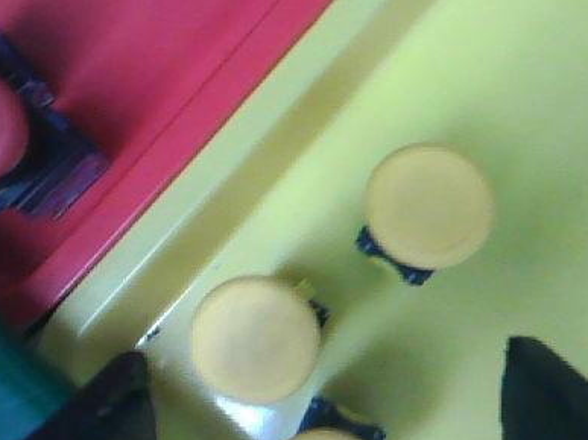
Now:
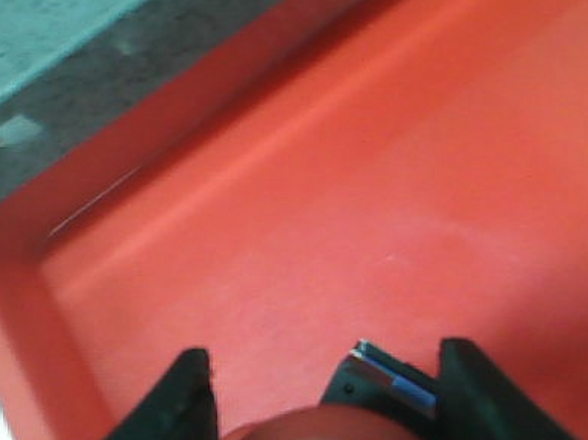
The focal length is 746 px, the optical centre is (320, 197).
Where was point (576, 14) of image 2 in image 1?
out of view
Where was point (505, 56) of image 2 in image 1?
out of view
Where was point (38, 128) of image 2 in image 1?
out of view
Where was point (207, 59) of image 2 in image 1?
out of view
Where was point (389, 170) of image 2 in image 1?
out of view
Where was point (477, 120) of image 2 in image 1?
out of view
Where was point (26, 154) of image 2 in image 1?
out of view
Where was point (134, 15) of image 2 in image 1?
out of view
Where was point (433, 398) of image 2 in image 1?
on the gripper
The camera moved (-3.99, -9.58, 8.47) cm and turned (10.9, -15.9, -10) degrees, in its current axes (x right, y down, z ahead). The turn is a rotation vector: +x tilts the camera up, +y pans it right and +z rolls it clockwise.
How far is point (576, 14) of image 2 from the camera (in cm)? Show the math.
Match in image 1: out of view, so can't triangulate
Depth by eye: about 29.3 cm
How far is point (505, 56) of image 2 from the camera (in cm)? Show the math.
Match in image 1: out of view, so can't triangulate
Depth by eye: about 29.4 cm
